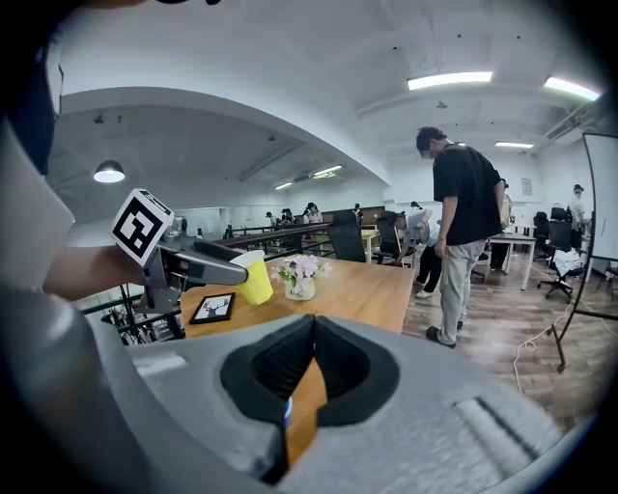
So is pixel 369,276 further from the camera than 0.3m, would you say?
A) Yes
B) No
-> A
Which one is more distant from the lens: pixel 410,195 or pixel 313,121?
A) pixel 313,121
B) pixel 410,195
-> B
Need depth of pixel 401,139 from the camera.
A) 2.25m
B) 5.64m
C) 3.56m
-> C
